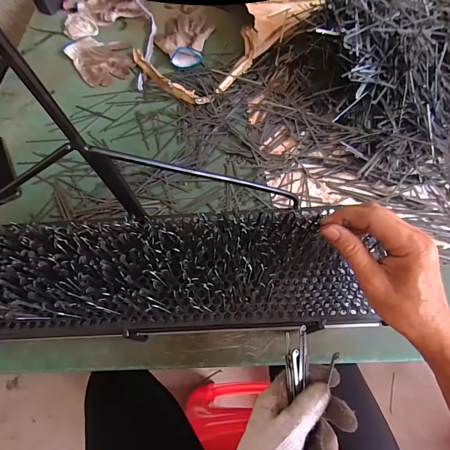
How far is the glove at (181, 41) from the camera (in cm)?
71.9
